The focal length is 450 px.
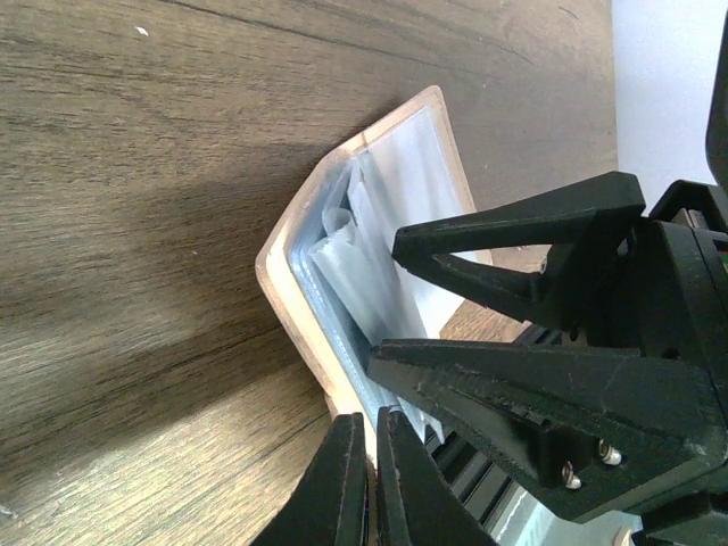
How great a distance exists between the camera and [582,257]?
0.15 m

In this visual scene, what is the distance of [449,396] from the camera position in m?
0.13

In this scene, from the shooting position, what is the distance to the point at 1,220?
92 mm

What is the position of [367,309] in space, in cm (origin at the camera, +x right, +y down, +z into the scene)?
(0.0, 0.9, 12.6)

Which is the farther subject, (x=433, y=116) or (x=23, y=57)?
(x=433, y=116)

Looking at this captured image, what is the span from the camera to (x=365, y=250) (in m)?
0.13

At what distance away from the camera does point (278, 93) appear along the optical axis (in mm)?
149

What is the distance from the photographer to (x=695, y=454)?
8.6cm

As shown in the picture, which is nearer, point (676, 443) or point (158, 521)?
point (676, 443)

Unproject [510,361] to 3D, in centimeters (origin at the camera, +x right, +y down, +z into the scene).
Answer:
(3.4, 2.0, 10.8)

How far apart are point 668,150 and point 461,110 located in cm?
50.5

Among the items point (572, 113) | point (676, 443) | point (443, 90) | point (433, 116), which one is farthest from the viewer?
point (572, 113)

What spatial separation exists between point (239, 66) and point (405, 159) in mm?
79

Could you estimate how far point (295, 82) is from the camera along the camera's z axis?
0.15m

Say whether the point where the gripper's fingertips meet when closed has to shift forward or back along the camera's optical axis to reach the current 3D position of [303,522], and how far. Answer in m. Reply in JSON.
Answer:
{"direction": "back", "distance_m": 0.041}

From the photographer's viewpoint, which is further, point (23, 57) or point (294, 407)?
point (294, 407)

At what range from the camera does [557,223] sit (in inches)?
5.51

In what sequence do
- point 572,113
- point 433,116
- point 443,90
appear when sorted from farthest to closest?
point 572,113, point 443,90, point 433,116

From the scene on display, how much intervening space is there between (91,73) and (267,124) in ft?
0.17

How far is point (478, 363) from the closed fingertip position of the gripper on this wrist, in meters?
0.03

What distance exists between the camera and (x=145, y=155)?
11.5cm

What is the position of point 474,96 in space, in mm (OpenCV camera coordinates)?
(63, -107, 264)

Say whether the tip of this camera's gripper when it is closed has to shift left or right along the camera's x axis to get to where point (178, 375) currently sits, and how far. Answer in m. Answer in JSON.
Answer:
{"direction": "left", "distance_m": 0.053}

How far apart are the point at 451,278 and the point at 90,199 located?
4.56 inches

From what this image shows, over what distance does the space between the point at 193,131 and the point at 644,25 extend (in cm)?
68.2

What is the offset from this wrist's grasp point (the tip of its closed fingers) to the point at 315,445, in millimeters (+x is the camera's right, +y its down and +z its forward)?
(-20, 27, 69)

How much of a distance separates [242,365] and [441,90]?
176 millimetres
